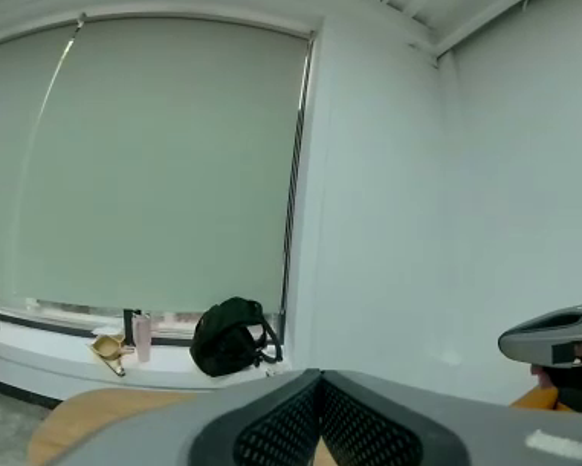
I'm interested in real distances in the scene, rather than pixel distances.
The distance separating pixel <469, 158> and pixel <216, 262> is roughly 1.71 m.
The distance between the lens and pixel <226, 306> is 1.11 m.
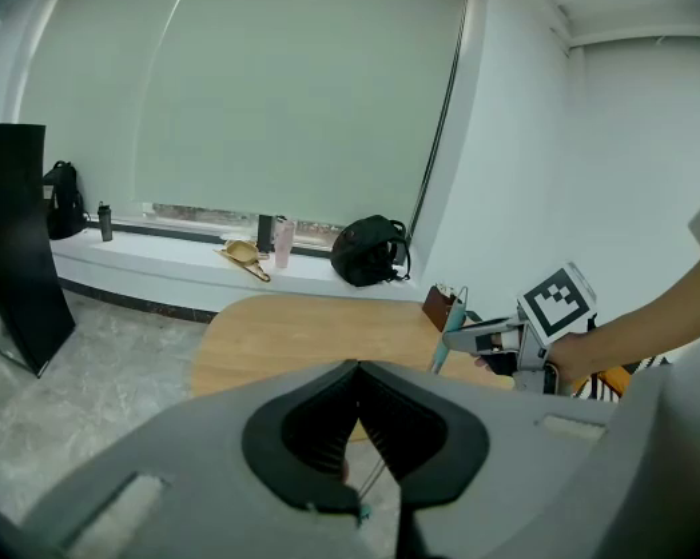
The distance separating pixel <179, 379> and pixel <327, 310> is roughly 0.77 m.
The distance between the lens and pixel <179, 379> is 0.71 m.
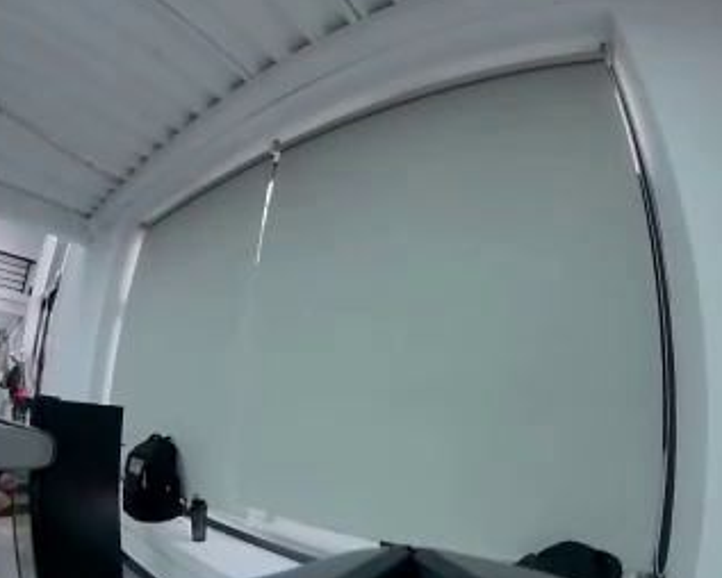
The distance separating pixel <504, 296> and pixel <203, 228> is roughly 1.98 m.
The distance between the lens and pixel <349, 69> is 1.64 m.
